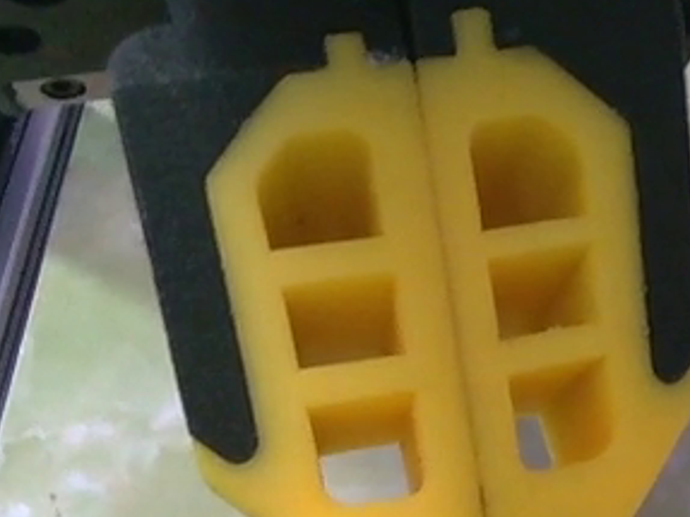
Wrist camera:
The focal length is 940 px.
From the look of it, point (455, 431) is 8.8 cm from the camera.
Point (482, 37) lies at roughly 8.8 cm from the camera.
From the lens, point (258, 455) is about 8.7 cm away.
The depth gap between point (135, 183) and the farther point (46, 13) is 2.2 cm.
Point (482, 37) and point (135, 183) are 3.4 cm apart.
From the lens, point (570, 330) is about 9.0 cm away.
The distance from point (236, 436) to point (258, 455) is 0.3 cm.
